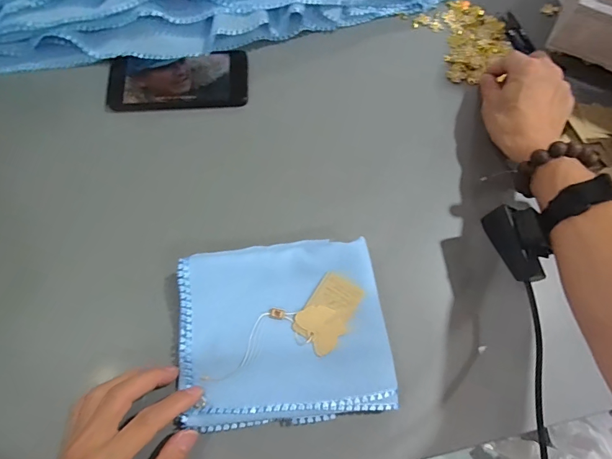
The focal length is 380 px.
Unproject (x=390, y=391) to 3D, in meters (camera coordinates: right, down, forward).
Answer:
(0.074, 0.142, 0.329)

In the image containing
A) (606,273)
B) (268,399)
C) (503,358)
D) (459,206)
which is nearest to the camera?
(606,273)

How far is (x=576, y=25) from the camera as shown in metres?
0.41

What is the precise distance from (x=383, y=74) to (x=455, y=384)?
14.62 inches

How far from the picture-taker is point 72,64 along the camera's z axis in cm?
46.9

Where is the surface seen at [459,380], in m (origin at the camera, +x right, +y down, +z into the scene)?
(0.144, 0.143, 0.356)

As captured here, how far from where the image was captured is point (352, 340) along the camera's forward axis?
1.112 feet

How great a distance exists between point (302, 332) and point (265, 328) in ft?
0.11

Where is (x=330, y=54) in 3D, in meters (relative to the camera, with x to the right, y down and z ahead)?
(0.032, -0.227, 0.495)

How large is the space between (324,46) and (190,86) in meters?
0.18

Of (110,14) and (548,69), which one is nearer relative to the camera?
(548,69)

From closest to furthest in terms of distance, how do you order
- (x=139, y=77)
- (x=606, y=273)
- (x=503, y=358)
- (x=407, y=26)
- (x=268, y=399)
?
1. (x=606, y=273)
2. (x=268, y=399)
3. (x=503, y=358)
4. (x=139, y=77)
5. (x=407, y=26)

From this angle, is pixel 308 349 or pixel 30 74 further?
pixel 30 74

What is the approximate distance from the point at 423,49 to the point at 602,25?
0.18 metres

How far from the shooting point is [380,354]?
33.9 centimetres

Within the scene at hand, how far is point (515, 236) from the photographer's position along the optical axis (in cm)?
33.5

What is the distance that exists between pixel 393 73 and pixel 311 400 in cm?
39.9

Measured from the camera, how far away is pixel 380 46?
0.50 m

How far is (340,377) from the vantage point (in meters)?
0.33

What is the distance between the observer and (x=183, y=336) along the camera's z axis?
13.37 inches

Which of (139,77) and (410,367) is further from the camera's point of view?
(139,77)

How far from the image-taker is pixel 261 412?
319mm

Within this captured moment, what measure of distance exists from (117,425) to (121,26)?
1.402 ft
